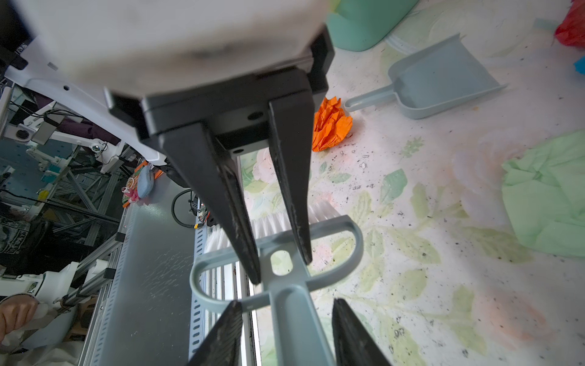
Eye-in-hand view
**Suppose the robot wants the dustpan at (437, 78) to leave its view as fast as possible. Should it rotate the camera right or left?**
left

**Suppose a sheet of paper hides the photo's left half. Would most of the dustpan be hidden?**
no

